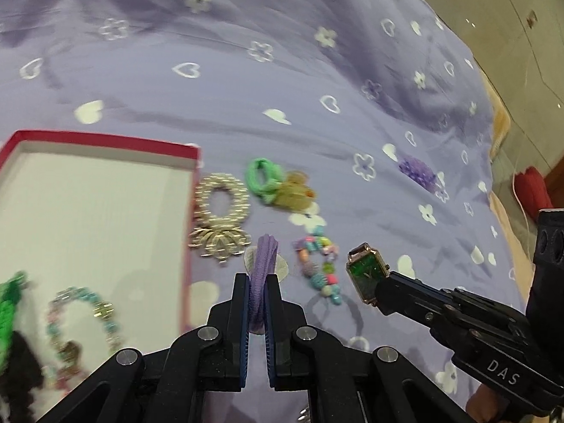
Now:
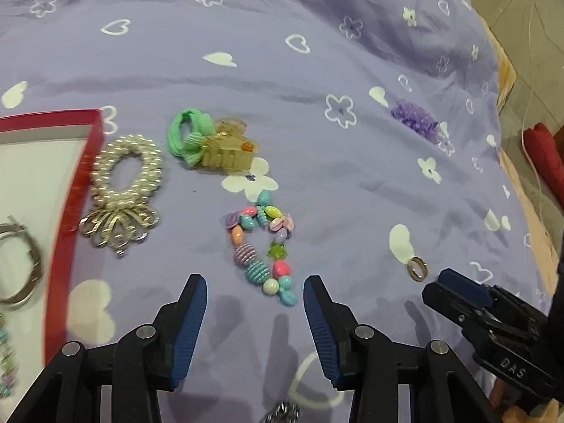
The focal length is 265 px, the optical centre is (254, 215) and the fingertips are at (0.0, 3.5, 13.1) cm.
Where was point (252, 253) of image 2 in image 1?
[315, 268]
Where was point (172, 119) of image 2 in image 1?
[247, 164]
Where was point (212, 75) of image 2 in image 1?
[272, 130]
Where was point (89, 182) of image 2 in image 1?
[193, 207]
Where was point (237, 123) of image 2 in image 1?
[302, 175]
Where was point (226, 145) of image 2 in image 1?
[296, 191]
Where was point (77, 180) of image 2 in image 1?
[189, 204]
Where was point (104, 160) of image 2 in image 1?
[205, 190]
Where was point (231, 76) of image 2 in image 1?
[286, 132]
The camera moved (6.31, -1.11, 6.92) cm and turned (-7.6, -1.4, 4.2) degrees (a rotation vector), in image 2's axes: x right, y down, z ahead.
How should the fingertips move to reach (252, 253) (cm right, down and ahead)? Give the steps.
In image 1: (315, 268)
Lens distortion: small
With the camera's turn undone = (315, 268) rotated by (7.6, 1.4, -4.2) degrees = (323, 228)
Shift in x = 323 - 252 = 71 px
Pixels from centre = 323 - 254 = 69 px
Depth = (focal length * move right - pixels from centre * move ahead) / shift = (265 * 6.31 - 69 * 6.92) / 71 = (1672.15 - 477.48) / 71 = 1194.67 / 71 = 16.8 cm
Right of the camera = (x - centre x) * depth / focal length = (252 - 254) * 16.8 / 265 = -0.1 cm
Down from the camera = (y - centre y) * depth / focal length = (253 - 215) * 16.8 / 265 = 2.4 cm
From the fingertips = (right, down, depth) - fingertips = (-0.1, 2.4, 16.8) - (0.0, 3.5, 13.1) = (-0.1, -1.1, 3.7) cm
Between the fingers? no
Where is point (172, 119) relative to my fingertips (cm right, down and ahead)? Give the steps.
In image 1: (247, 164)
Lens distortion: too large to triangulate
Estimated depth ~ 20.4 cm
Right of the camera ~ -6.9 cm
Down from the camera ~ -8.1 cm
From the fingertips = (right, down, depth) - fingertips = (-6.9, -8.1, 20.4) - (0.0, 3.5, 13.1) = (-6.9, -11.6, 7.3) cm
Between the fingers? no
